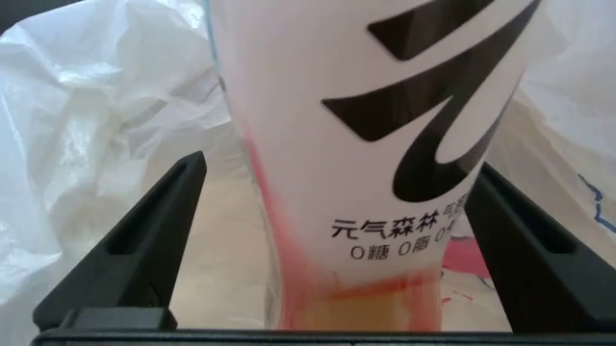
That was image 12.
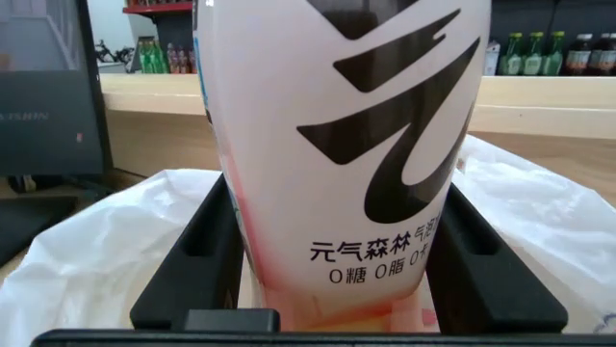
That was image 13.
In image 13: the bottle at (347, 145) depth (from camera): 2.3 inches.
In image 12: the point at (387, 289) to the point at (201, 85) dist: 4.7 inches.
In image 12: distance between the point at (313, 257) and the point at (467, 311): 4.7 inches.
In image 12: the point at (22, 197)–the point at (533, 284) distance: 5.3 inches.
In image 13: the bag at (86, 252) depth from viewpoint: 6.5 inches.
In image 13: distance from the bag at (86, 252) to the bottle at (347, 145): 6.6 inches.
